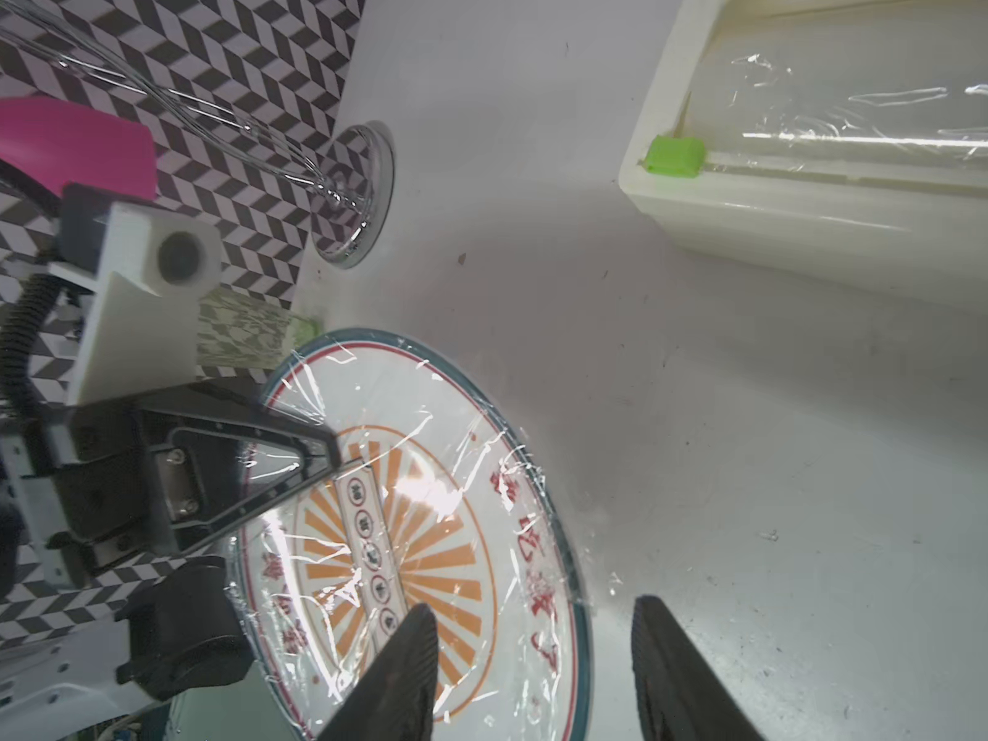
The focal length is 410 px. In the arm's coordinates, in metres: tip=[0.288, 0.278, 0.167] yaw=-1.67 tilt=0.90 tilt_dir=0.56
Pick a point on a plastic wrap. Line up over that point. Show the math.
Plastic wrap: at (924, 91)
Where the gripper would land: (575, 590)
Gap right in the picture: about 0.094 m
Gap up in the picture: about 0.129 m
Picture right, in the arm's axes = (cos(yaw), sin(yaw)) = (cos(-1.67), sin(-1.67)) = (-0.099, -0.995)
Picture up, in the arm's axes = (-sin(yaw), cos(yaw)) = (0.995, -0.099)
Move = gap right * picture right + gap up * picture up = 0.094 * (-0.099, -0.995) + 0.129 * (0.995, -0.099) = (0.119, -0.106) m
Goal = tip + move = (0.288, 0.278) + (0.119, -0.106) = (0.407, 0.172) m
Distance to move = sqrt(0.119^2 + (-0.106)^2) = 0.159 m
Lined up to begin with (within 0.02 m)? 0.159 >= 0.02, so no
